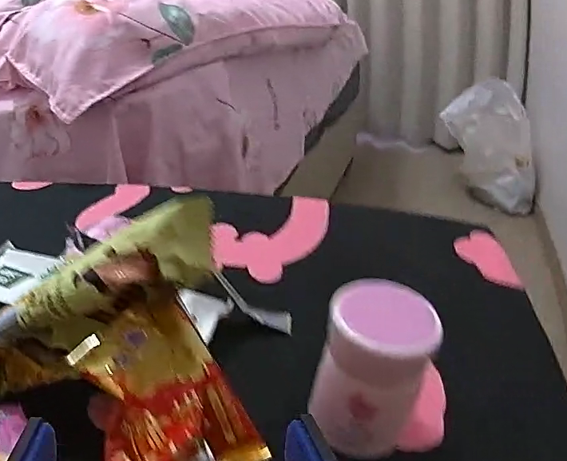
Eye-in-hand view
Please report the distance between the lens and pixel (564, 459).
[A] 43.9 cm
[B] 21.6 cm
B
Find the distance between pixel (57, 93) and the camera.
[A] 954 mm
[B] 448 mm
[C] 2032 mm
B
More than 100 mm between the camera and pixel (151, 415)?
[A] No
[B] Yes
B
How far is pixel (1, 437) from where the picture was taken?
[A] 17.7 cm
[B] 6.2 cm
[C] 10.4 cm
A
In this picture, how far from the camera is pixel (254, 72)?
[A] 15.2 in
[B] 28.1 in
B
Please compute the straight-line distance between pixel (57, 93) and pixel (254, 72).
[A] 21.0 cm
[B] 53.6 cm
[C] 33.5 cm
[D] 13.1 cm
C
